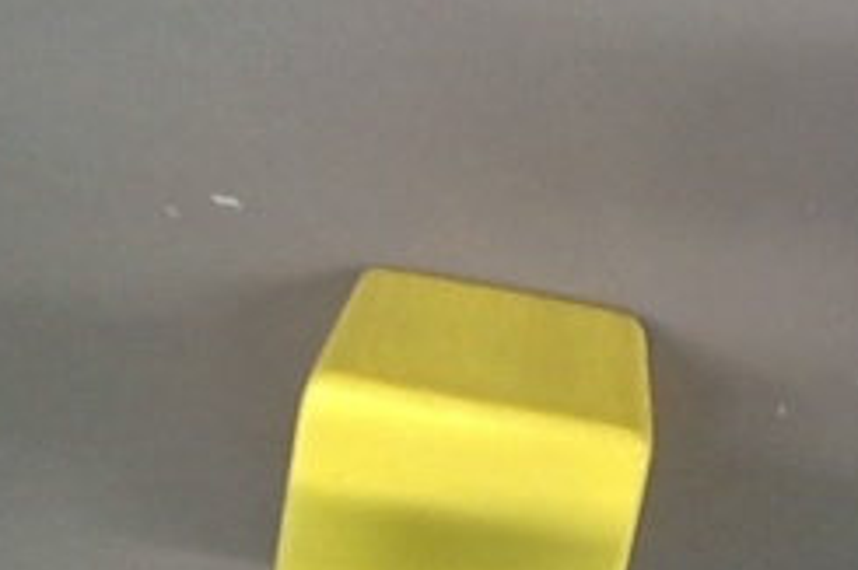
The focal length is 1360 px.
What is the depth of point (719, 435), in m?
0.240
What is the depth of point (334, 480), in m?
0.190
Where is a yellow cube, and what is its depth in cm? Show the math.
Pixel: (478, 421)
Endpoints: (294, 466), (635, 527)
Size in the image = √((635 − 294)² + (527 − 466)²) = 346 px
True size ≈ 4.9 cm
Distance = focal length × true size / size in the image = 1360 × 4.9 / 346 = 19.3 cm
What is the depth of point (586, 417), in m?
0.192
